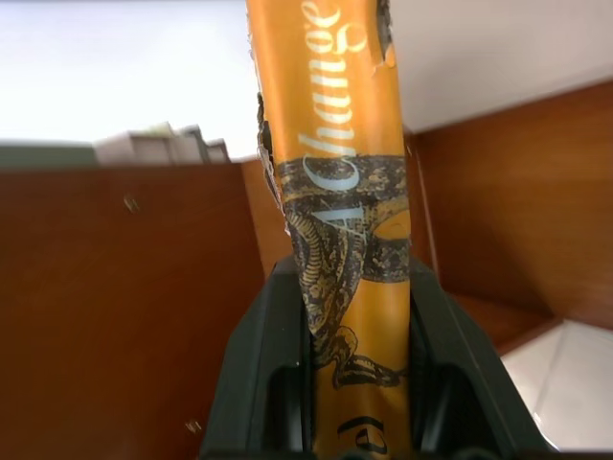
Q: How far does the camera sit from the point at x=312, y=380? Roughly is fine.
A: About 7 cm
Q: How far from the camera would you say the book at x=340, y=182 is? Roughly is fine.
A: About 6 cm
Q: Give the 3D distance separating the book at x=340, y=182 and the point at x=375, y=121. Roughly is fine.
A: About 1 cm
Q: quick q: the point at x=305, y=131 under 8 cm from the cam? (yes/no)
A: Yes
